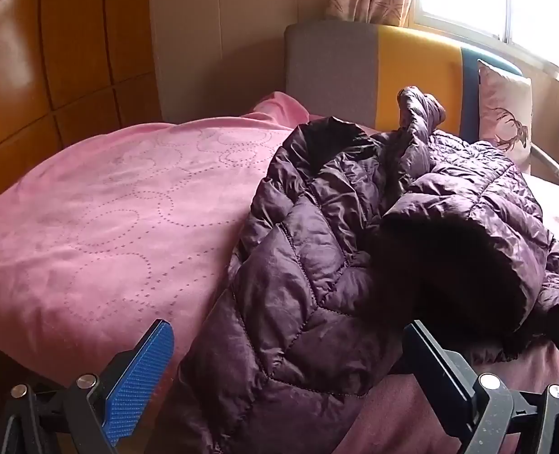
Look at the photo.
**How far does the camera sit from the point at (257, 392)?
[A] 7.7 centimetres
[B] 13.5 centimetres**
B

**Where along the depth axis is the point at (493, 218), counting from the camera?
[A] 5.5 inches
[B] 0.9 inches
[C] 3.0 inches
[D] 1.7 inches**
A

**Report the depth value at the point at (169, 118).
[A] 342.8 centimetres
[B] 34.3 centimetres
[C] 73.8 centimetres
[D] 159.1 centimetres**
D

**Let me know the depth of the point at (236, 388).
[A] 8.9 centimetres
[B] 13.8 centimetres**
B

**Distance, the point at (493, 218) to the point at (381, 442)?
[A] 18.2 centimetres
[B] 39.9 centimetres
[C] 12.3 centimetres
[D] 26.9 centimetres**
A

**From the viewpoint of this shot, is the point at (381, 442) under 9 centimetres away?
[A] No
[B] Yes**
A

